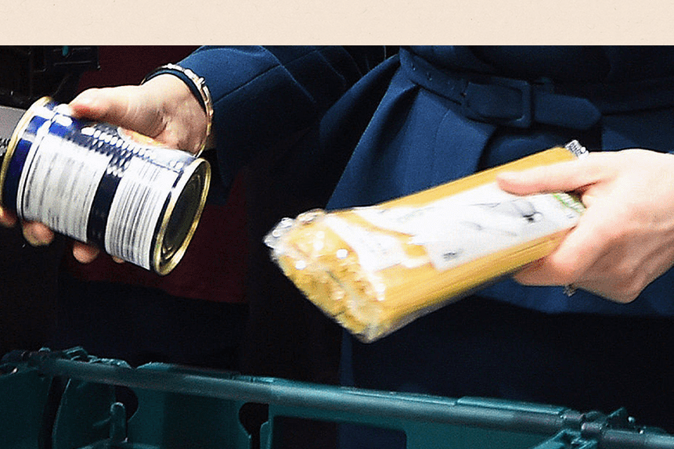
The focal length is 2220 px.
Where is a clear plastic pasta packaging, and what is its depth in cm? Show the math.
Location: (422, 247)
Endpoints: (293, 280), (578, 202)
Apparent span = √((578 - 293)² + (280 - 202)²) = 295 px
True span ≈ 16.2 cm
Distance = focal length · true span / apparent span = 2220 · 16.2 / 295 = 121.9 cm
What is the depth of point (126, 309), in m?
1.877
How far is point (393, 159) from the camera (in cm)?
147.0
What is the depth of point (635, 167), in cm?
127.6
